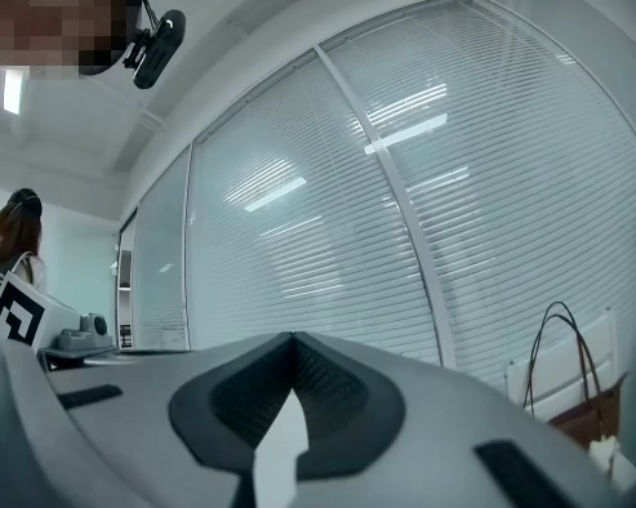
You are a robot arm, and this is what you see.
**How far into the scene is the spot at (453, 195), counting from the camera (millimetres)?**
I'd say 465 millimetres.

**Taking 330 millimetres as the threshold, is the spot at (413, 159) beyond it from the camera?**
Yes.

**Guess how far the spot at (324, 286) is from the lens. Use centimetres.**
Estimated at 59.3 centimetres.

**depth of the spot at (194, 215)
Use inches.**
Close to 36.7 inches.

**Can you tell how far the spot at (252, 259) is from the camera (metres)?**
About 0.717 metres from the camera.

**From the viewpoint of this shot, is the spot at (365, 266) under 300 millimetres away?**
No.

